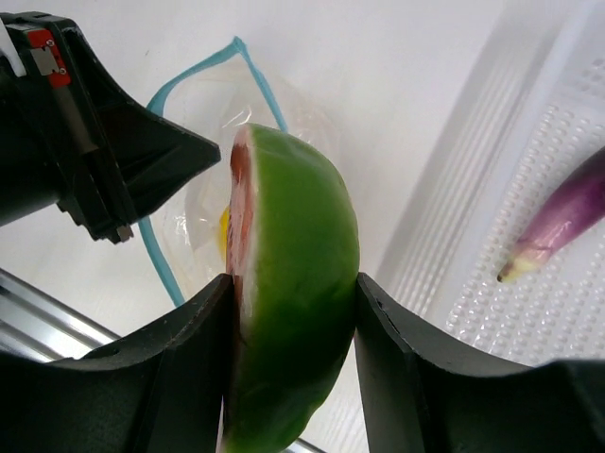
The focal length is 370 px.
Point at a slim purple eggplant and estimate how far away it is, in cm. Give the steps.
Position in the image: (567, 212)
Edges: (543, 206), (575, 238)
Size in pixels = √((575 − 543)² + (238 − 206)²) = 45 px
True size ≈ 3.7 cm
Distance from the camera = focal length × true size / size in pixels = 370 × 3.7 / 45 = 30.4 cm
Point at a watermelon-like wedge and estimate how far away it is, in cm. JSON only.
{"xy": [293, 274], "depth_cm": 11.6}
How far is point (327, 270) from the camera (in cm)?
12.2
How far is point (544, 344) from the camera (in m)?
0.34
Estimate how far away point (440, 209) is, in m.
0.36
